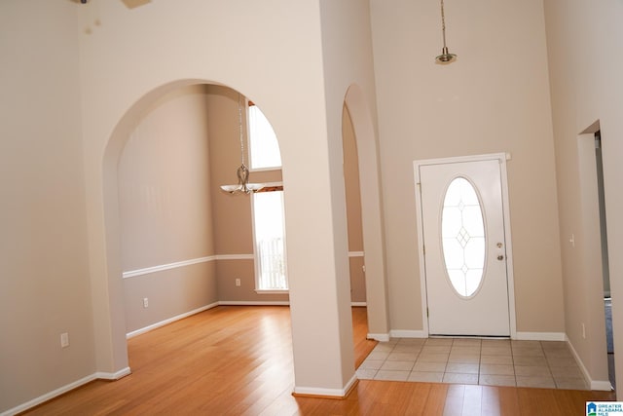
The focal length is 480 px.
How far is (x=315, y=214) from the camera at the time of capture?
3.96m

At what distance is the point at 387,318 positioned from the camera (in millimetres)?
5555

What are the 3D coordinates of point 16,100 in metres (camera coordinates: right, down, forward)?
(-2.54, -0.92, 4.13)

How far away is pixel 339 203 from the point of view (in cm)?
414

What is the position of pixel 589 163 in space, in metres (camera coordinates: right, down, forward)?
(2.15, -0.35, 3.71)

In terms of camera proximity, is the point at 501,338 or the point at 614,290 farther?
the point at 501,338

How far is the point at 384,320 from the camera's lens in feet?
18.0

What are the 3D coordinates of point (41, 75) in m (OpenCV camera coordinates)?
(-2.47, -1.21, 4.38)

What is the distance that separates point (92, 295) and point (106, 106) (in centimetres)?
186

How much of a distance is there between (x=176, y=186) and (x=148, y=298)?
181 centimetres

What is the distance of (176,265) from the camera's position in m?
7.35

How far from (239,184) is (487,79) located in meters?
3.76

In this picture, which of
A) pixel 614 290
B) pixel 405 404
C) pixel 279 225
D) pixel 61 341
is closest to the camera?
pixel 614 290

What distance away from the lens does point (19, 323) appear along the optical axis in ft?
13.1

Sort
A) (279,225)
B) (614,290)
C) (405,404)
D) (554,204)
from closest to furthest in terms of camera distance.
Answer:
1. (614,290)
2. (405,404)
3. (554,204)
4. (279,225)

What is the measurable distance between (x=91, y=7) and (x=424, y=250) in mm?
4371

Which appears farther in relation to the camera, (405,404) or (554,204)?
(554,204)

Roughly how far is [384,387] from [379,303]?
150 centimetres

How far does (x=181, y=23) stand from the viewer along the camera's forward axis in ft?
14.5

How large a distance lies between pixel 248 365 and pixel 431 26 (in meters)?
4.27

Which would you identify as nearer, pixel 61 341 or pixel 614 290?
pixel 614 290

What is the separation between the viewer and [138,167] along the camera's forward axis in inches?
266

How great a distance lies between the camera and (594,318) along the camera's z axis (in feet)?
12.3
